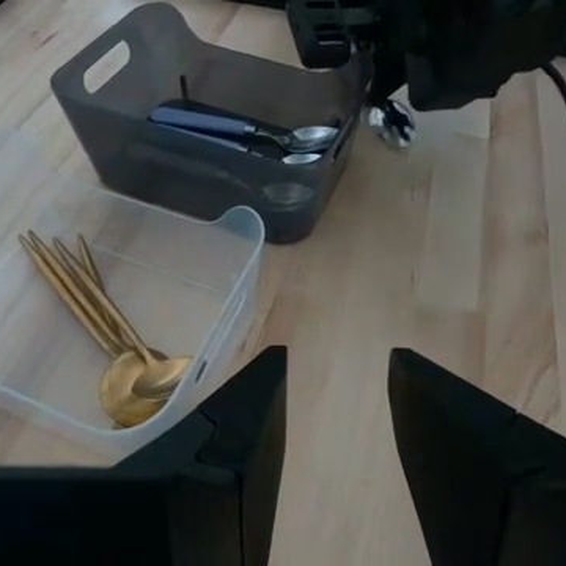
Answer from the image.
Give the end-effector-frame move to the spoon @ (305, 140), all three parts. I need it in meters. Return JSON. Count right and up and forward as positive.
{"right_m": -0.007, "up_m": 0.027, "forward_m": 0.328}
